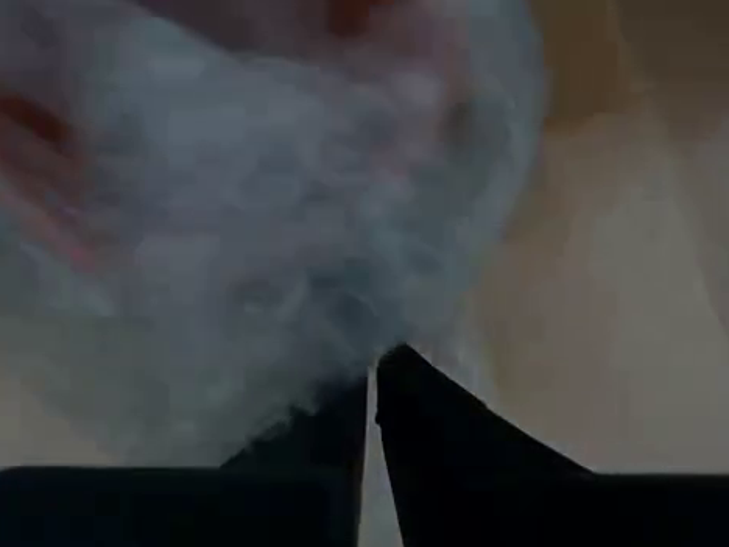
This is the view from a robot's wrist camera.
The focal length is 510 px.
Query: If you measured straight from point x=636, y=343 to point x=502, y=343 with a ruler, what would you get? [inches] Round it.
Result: Approximately 2 inches
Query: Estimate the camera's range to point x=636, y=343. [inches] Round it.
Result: Approximately 7 inches
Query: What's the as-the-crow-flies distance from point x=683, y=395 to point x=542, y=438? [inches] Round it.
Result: Approximately 2 inches
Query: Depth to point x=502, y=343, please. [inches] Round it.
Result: Approximately 7 inches
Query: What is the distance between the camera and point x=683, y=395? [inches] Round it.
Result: Approximately 7 inches
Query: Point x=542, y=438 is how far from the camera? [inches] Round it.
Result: Approximately 7 inches
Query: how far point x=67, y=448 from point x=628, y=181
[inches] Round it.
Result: Approximately 9 inches
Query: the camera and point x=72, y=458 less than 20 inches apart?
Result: Yep
